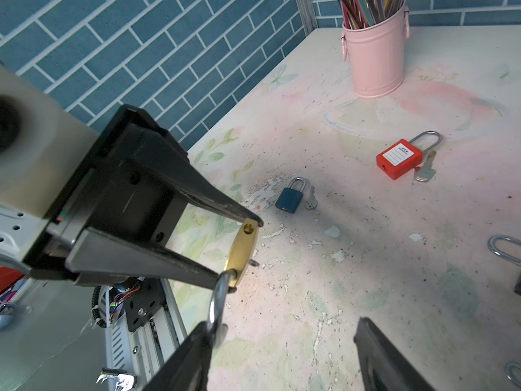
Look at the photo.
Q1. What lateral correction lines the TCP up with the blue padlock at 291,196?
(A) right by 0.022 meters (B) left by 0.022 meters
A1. A

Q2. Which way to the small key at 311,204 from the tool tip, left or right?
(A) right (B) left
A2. A

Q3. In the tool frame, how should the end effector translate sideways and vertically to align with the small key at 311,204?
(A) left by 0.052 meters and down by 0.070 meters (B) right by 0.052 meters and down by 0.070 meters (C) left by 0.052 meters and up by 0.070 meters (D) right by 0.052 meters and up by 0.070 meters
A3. B

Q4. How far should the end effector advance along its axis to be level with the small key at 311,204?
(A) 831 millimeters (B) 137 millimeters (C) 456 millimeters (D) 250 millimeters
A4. D

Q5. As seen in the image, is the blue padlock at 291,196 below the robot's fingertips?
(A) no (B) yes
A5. A

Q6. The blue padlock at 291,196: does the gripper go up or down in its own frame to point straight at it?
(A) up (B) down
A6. B

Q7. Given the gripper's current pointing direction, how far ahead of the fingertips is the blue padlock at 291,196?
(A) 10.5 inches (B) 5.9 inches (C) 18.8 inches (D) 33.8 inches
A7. A

